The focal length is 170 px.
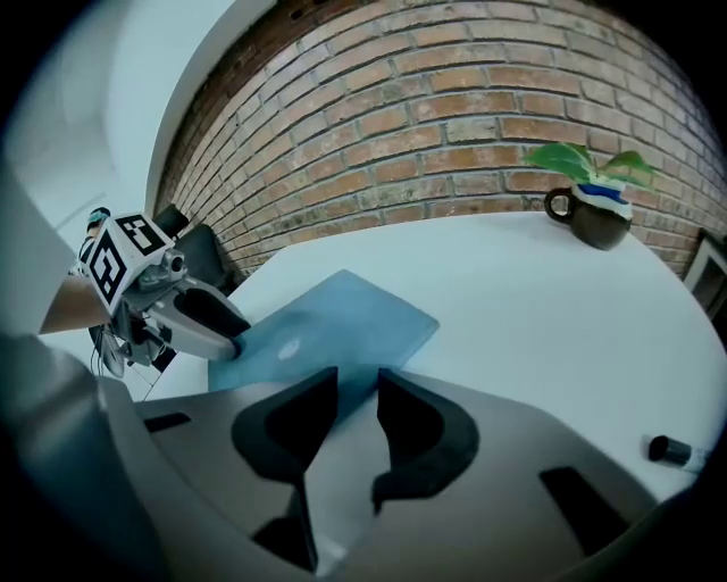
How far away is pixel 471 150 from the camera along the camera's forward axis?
27.8 centimetres

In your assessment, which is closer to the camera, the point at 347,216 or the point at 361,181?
the point at 361,181

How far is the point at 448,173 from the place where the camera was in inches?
12.94

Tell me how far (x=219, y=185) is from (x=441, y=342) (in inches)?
36.74

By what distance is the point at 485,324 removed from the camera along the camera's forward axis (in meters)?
0.12

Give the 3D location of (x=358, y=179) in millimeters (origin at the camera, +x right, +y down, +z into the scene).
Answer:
(-8, -277, 407)

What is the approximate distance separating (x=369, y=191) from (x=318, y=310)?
378 mm

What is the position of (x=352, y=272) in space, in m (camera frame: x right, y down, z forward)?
(-0.012, -0.018, 0.238)

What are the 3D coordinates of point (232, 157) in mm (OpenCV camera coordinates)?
(-477, -473, 456)

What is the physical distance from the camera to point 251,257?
786 mm

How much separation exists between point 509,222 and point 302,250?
16.57 inches

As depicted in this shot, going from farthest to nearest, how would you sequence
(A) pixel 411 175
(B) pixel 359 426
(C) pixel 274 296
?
(A) pixel 411 175
(C) pixel 274 296
(B) pixel 359 426

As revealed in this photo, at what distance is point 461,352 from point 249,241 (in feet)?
2.92

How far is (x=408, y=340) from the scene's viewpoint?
0.13 m

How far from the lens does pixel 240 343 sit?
169 mm

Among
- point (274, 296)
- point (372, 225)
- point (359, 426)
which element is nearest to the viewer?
point (359, 426)

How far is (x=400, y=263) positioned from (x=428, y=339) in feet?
0.39

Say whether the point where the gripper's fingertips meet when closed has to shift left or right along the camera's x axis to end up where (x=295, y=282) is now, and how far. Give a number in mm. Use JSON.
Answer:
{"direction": "left", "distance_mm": 100}

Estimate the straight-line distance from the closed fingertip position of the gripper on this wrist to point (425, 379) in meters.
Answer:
0.06

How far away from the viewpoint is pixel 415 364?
4.65 inches

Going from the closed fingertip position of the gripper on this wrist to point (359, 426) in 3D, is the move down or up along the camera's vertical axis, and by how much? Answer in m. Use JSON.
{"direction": "down", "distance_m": 0.049}

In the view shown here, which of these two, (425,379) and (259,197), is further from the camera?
(259,197)

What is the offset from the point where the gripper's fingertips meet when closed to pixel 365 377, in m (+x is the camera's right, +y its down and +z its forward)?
(0.010, 0.014, 0.008)

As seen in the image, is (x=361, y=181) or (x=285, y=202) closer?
(x=361, y=181)

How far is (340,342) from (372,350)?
0.091 ft

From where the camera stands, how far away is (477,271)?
16.6cm

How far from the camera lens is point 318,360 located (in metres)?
0.13
